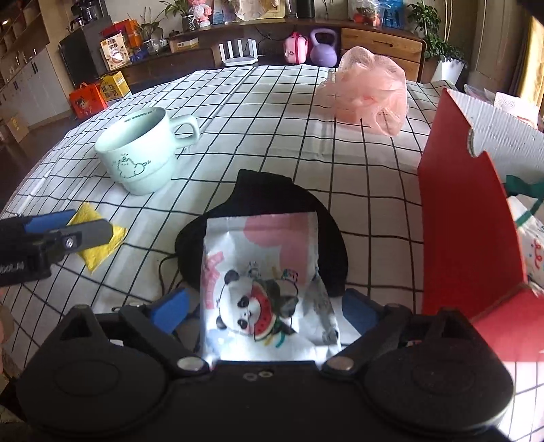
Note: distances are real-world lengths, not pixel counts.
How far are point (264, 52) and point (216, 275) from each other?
1927 mm

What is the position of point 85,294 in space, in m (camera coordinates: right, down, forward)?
(-0.174, 0.060, 0.192)

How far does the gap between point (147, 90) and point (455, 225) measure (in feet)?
2.148

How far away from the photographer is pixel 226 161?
281mm

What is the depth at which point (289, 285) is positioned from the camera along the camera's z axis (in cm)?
12.9

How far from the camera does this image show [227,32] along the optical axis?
1333 mm

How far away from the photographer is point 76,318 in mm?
65

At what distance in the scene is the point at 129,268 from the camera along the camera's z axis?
20.6 centimetres

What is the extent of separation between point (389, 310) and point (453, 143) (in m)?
0.154

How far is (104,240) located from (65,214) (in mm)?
84

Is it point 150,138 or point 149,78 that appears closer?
point 150,138

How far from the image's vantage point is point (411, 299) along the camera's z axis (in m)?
0.166

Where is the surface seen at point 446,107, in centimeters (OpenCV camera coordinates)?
(15.6, -10.8, 16.0)

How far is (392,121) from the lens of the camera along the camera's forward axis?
0.906ft

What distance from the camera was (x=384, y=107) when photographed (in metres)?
0.264

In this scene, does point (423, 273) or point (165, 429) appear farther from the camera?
point (423, 273)

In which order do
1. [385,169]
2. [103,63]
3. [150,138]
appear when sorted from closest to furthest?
[150,138] → [385,169] → [103,63]

